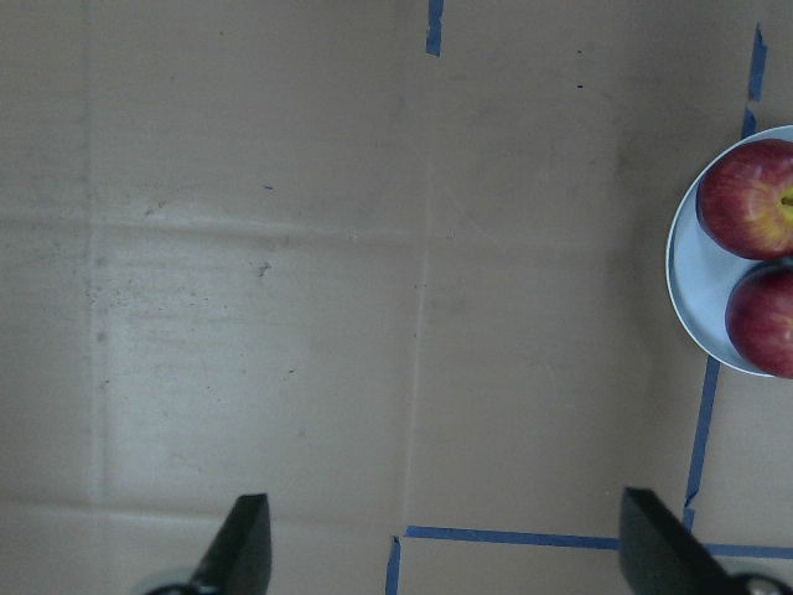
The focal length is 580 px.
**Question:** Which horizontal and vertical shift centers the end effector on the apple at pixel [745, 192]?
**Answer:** right by 202 millimetres; up by 103 millimetres

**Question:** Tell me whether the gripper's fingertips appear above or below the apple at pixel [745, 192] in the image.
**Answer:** below

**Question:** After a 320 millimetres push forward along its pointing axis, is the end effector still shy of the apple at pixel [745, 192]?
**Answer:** no

